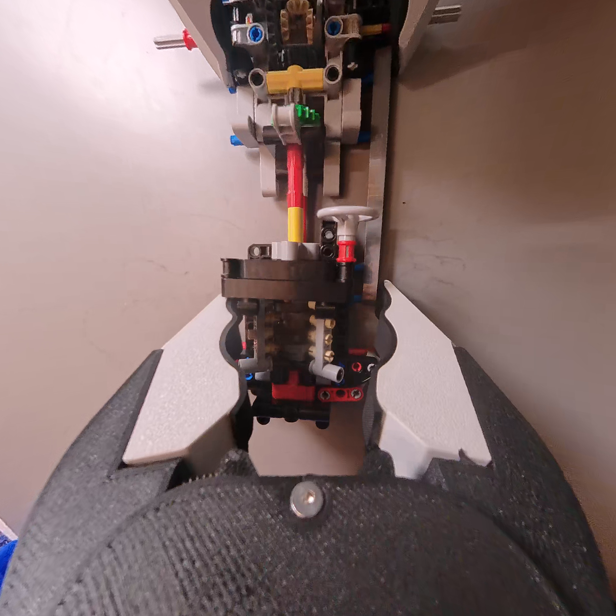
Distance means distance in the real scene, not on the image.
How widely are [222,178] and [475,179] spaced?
5.21 inches

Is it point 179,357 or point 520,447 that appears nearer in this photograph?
point 520,447

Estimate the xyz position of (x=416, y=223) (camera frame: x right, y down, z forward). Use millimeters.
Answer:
(57, -44, 145)

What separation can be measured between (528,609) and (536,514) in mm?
18

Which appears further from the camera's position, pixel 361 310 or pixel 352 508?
pixel 361 310

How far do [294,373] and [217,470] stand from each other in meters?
0.070

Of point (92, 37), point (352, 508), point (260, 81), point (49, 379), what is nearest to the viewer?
point (352, 508)

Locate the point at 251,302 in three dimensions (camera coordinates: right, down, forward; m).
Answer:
(-0.024, -0.002, 0.117)

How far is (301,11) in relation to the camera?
11.9 cm

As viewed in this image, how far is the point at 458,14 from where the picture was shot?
119mm

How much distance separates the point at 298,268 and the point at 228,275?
29 mm

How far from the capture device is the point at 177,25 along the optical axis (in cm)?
14.5

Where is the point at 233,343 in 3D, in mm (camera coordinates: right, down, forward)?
(-28, 13, 102)

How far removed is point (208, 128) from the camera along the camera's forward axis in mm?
153

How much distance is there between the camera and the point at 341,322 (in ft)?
0.454

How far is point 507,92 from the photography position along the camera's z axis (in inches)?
5.02

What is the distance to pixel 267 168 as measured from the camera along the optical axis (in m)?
0.141

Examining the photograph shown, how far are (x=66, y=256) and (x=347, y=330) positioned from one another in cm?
18.9

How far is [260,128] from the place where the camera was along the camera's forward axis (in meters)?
0.130

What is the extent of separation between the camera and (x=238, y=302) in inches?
4.67

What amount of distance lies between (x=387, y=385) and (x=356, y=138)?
11.5 centimetres

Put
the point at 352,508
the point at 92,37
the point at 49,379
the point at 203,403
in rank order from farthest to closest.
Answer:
the point at 49,379, the point at 92,37, the point at 203,403, the point at 352,508

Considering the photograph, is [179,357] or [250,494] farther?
[179,357]
